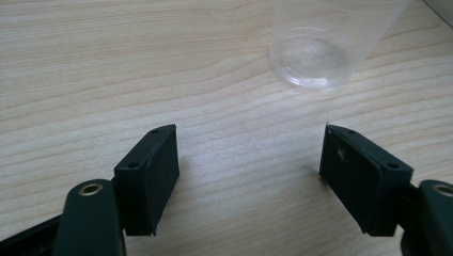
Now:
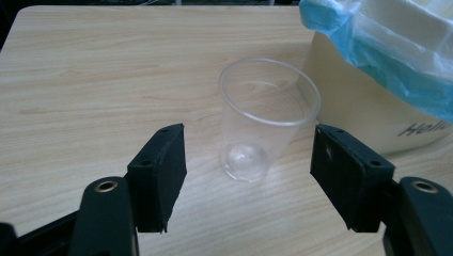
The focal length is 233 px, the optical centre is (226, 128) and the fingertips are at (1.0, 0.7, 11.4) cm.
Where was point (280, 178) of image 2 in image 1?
[372, 88]
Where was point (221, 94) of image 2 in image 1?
out of view
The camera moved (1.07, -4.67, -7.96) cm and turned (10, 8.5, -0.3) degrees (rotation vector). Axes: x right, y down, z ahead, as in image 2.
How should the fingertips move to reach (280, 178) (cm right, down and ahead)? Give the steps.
Same point in image 1: (372, 88)
Lens distortion: small
Without the rotation = (372, 88) rotated by (-10, -8.5, 0.3) degrees = (326, 131)
Parallax in y = 131 - 178 = -47 px
Pixels from centre = 131 - 128 = 3 px
Depth = (focal length · move down - pixels from centre · move ahead) / parallax = (233 · (-4.67) - 3 · (-7.96)) / (-47) = (-1088.11 - (-23.88)) / (-47) = -1064.23 / (-47) = 22.6 cm
Right of the camera = (x - centre x) · depth / focal length = (280 - 226) · 22.6 / 233 = 5.2 cm
Down from the camera = (y - centre y) · depth / focal length = (178 - 128) · 22.6 / 233 = 4.8 cm
Offset = (right, down, depth) - fingertips = (5.2, 4.8, 22.6) - (1.0, 0.7, 11.4) = (4.2, 4.1, 11.2) cm
Between the fingers? no
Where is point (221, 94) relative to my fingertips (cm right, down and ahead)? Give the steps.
Same point in image 1: out of view, so can't triangulate
Estimated depth ≈ 15.7 cm
Right of the camera = (x - centre x) · depth / focal length = (221 - 226) · 15.7 / 233 = -0.3 cm
Down from the camera = (y - centre y) · depth / focal length = (94 - 128) · 15.7 / 233 = -2.3 cm
Offset = (right, down, depth) - fingertips = (-0.3, -2.3, 15.7) - (1.0, 0.7, 11.4) = (-1.3, -3.0, 4.3) cm
Between the fingers? no
